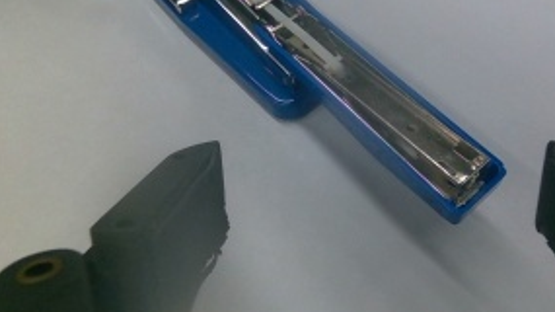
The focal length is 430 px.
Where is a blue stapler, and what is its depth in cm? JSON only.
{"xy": [300, 67], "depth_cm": 16.8}
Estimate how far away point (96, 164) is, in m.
0.185
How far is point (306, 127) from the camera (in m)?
0.188
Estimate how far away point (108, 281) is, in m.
0.066
